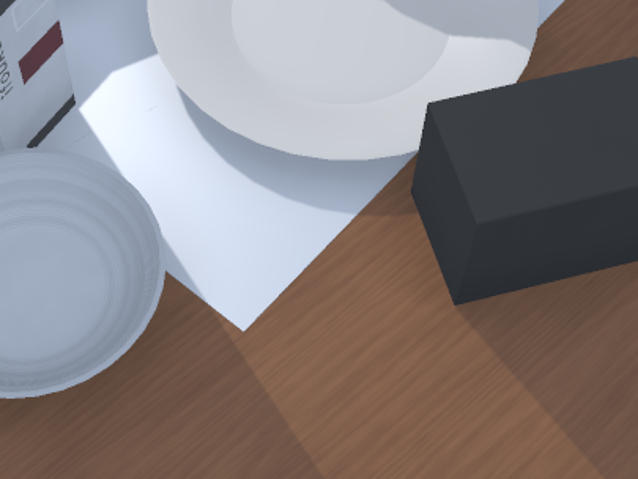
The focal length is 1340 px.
[INFO] larger camera distance the box at pixel (x=547, y=178) or the spot at pixel (x=244, y=3): spot at pixel (x=244, y=3)
[INFO] depth reading for the plate at pixel (x=339, y=3) (cm): 77
[INFO] nearer of the spot at pixel (x=470, y=0) and the spot at pixel (x=32, y=301): spot at pixel (x=32, y=301)
[INFO] sensor-to-bowl at pixel (x=22, y=273) distance (cm): 68
